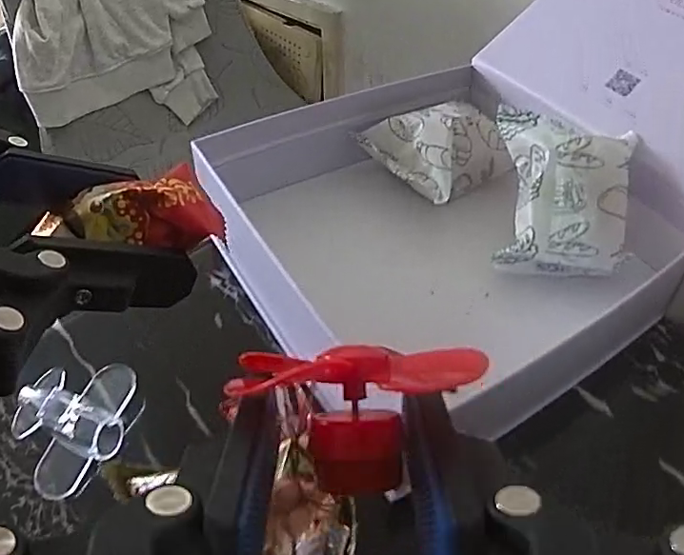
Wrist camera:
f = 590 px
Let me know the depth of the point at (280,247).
34.9 centimetres from the camera.

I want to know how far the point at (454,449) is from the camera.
The depth is 9.3 centimetres.

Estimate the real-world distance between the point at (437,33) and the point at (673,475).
I'd say 67.4 centimetres.

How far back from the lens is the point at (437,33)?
Roughly 75.4 centimetres from the viewpoint.

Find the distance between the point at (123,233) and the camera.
The camera is 16.3 centimetres from the point at (123,233).

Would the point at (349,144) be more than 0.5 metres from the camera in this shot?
no

